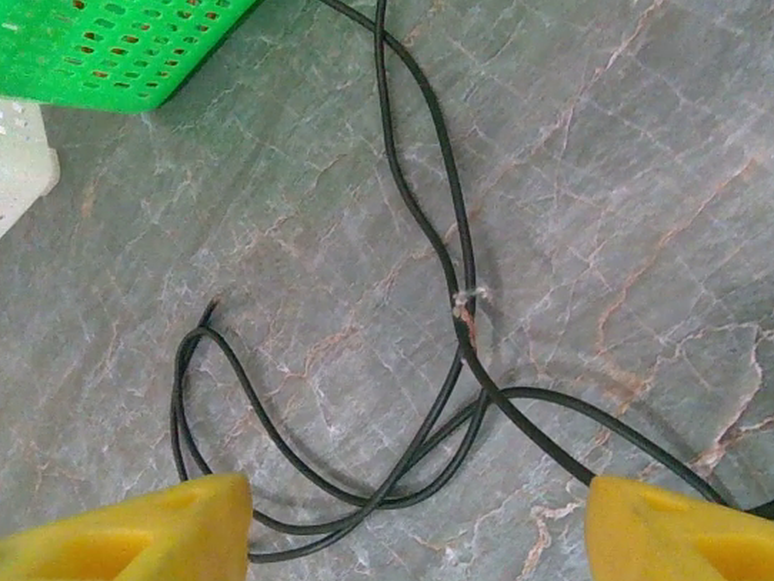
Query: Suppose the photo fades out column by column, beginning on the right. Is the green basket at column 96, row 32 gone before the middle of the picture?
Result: no
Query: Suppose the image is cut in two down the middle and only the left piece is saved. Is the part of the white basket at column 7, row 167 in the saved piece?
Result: yes
